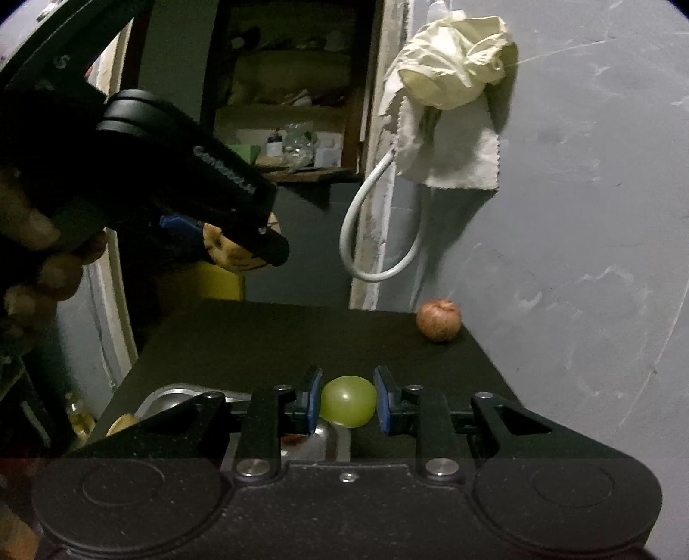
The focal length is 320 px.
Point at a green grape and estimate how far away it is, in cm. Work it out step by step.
Pixel: (348, 399)
Edges: (346, 427), (350, 375)
Size in the image = √((350 - 346)² + (427 - 375)²) = 52 px
Physical size ≈ 2.3 cm
Depth = focal length × physical size / size in the image = 320 × 2.3 / 52 = 14.2 cm
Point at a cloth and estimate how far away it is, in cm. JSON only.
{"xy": [434, 104], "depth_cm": 42.2}
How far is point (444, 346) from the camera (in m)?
0.457
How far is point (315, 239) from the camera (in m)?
1.134
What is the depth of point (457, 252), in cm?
57.6
